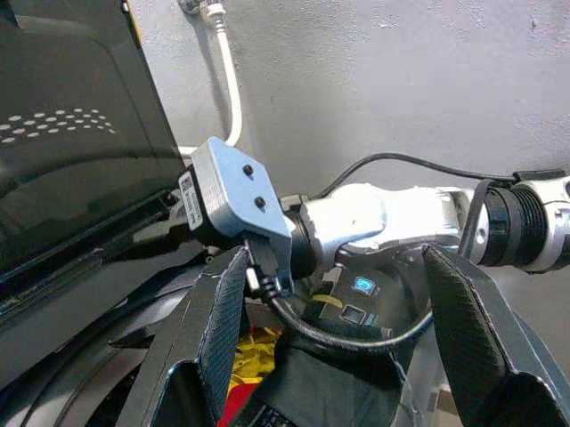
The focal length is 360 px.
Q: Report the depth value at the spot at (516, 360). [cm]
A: Somewhere near 6.6 cm.
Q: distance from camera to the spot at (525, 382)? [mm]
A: Looks like 64 mm.
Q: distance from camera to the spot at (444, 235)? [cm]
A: The depth is 24.7 cm.
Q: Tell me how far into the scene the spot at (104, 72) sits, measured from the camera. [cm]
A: Roughly 41.6 cm from the viewpoint.
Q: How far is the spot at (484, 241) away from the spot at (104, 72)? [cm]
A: Straight line: 42.4 cm.
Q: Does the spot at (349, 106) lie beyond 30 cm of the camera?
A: yes
